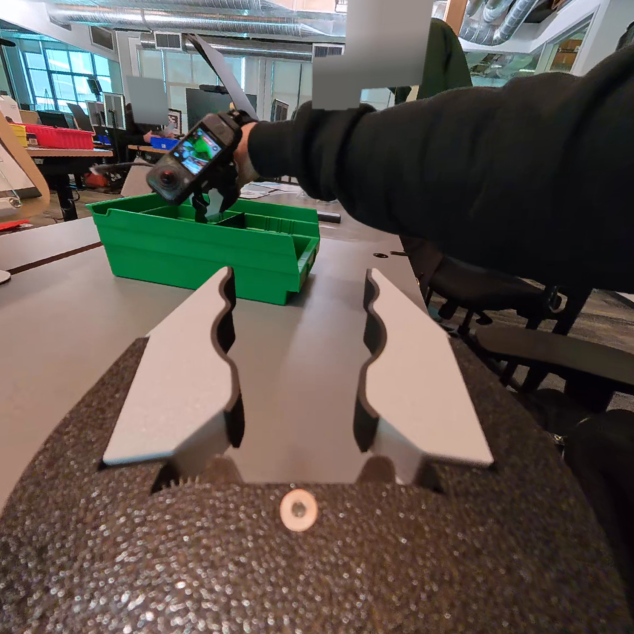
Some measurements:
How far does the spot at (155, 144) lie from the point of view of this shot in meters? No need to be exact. 3.0
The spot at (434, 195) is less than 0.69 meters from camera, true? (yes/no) Yes.
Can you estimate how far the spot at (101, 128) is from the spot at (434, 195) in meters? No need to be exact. 4.9
